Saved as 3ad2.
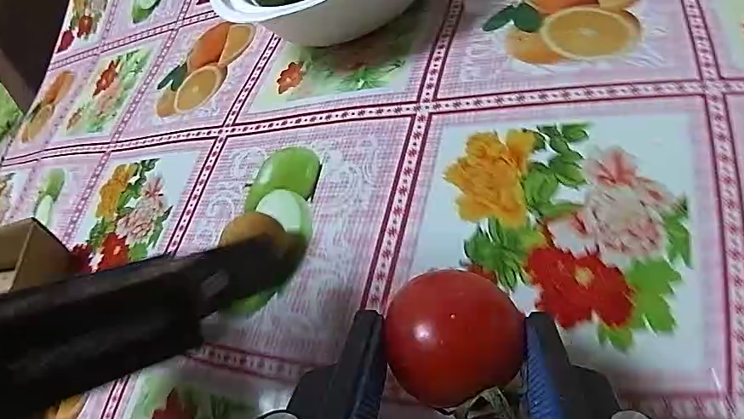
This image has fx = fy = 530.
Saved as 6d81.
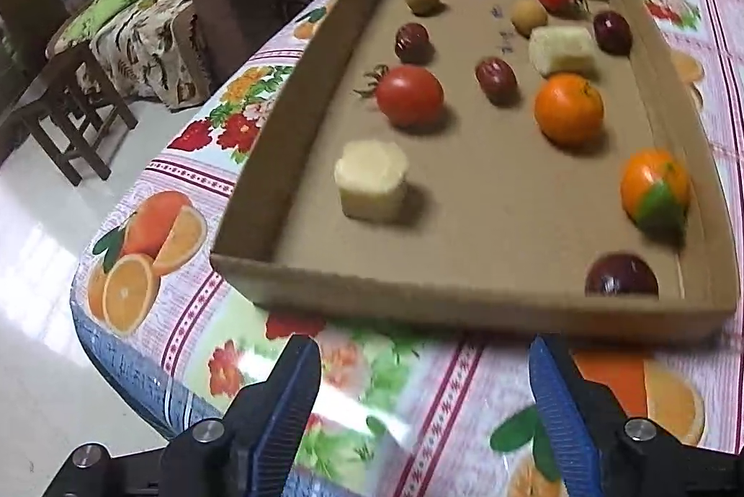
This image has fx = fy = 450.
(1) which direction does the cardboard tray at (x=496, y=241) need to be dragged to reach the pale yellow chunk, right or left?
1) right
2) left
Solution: 2)
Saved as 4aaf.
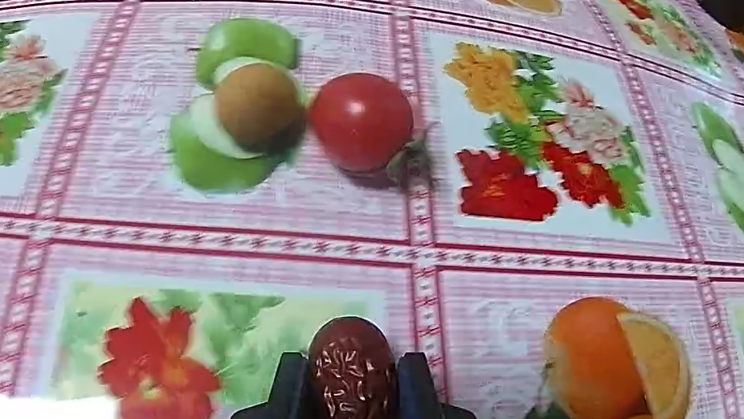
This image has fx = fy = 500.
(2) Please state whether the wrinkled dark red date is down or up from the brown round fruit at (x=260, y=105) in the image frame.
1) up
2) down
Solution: 2)
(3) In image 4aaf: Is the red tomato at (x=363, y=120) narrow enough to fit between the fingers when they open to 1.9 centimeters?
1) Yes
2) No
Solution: 2)
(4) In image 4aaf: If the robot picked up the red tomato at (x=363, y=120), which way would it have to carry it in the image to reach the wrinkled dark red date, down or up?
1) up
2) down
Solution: 2)
